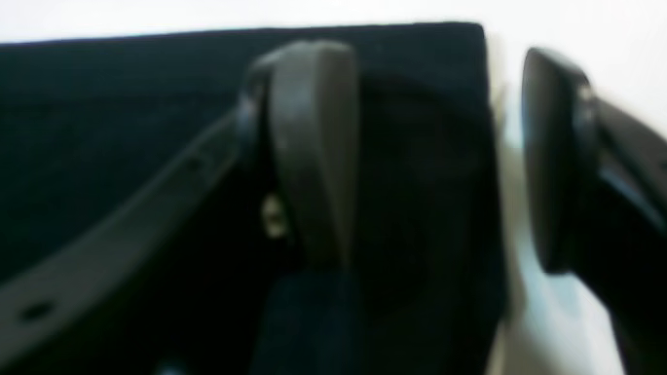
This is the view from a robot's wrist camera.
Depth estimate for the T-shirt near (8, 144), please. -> 135mm.
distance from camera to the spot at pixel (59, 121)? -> 132mm.
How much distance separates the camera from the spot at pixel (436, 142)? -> 105mm.
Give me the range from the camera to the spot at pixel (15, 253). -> 133mm.
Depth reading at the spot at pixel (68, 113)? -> 132mm.
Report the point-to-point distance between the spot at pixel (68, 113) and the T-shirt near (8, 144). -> 15mm.
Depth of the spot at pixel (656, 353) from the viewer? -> 67mm.
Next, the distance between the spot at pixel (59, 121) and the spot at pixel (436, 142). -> 85mm.
